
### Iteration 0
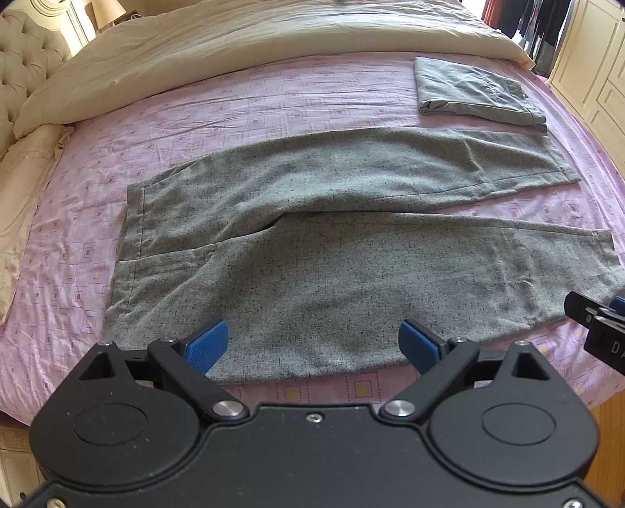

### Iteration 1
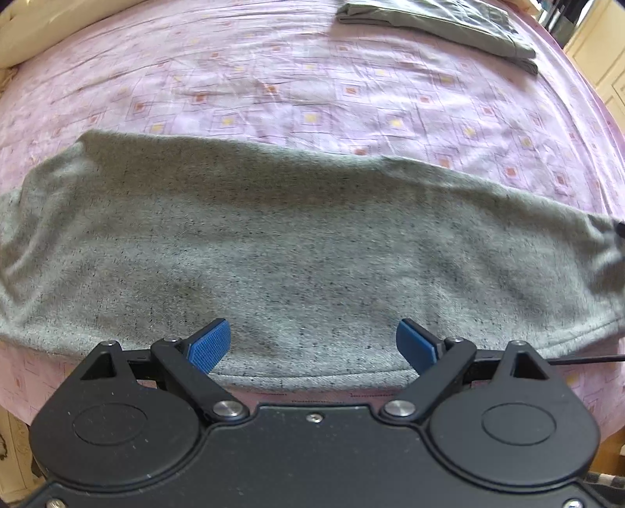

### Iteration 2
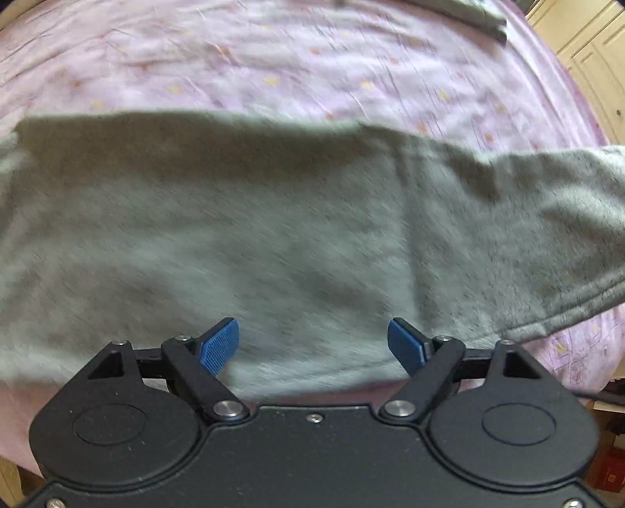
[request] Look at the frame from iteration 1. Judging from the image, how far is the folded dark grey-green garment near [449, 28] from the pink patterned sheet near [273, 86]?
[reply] 273 mm
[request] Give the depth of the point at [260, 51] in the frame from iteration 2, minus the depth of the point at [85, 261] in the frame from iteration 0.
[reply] -192 mm
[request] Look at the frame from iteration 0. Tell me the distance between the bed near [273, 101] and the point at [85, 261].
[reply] 480 mm
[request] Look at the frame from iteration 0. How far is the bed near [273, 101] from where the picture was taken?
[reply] 540 mm
